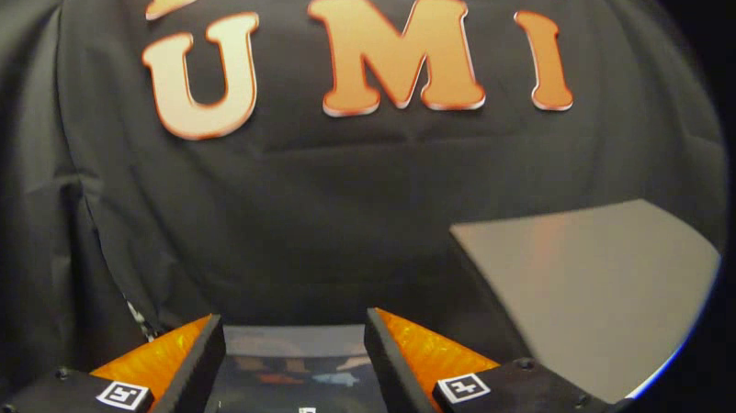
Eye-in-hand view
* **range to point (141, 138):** 22.6 inches
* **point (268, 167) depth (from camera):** 23.9 inches
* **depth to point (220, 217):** 25.0 inches
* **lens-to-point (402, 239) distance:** 26.3 inches
